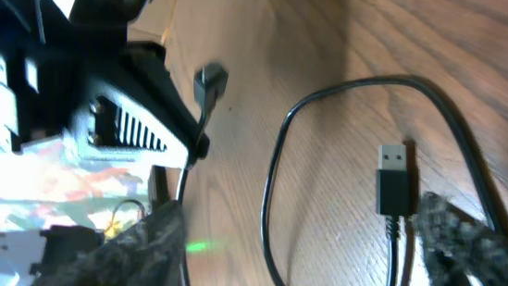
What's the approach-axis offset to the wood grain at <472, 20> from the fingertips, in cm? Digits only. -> 6.1
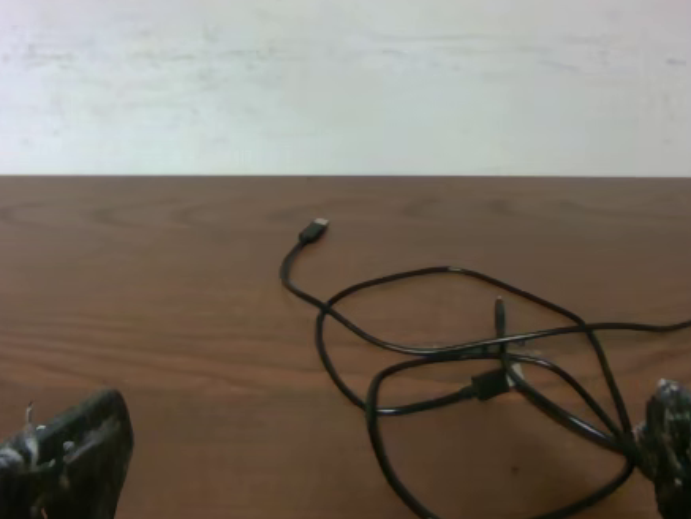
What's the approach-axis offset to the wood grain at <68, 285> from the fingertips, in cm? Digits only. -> 30.8
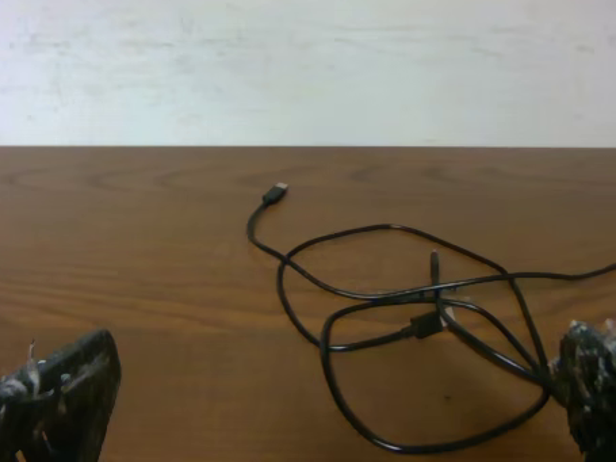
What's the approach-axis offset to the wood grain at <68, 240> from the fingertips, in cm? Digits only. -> 30.8
